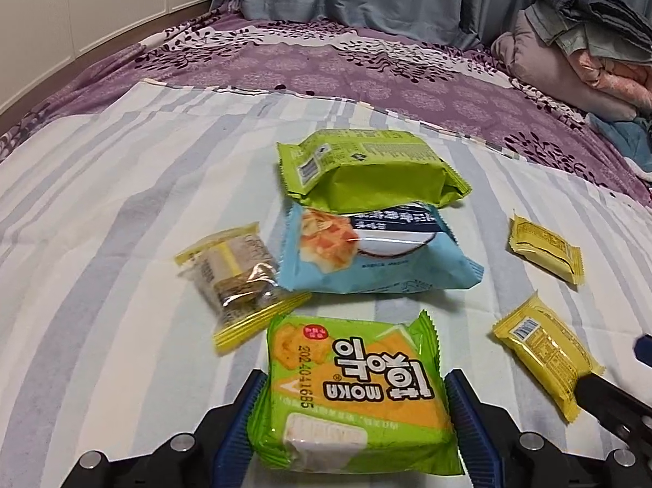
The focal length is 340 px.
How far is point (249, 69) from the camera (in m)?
0.589
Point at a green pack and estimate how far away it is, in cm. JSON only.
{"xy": [337, 170], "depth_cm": 22.1}
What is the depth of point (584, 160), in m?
0.653
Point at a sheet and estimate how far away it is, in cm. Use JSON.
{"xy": [67, 316], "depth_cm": 14.7}
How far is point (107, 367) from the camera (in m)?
0.137
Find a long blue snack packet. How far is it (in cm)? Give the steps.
Position in the image: (399, 250)
Opposite edges: (284, 248), (459, 248)
Span in the image = 459 - 284 = 175 px
True span ≈ 9.4 cm
Distance = focal length * true span / span in the image = 340 * 9.4 / 175 = 18.3 cm
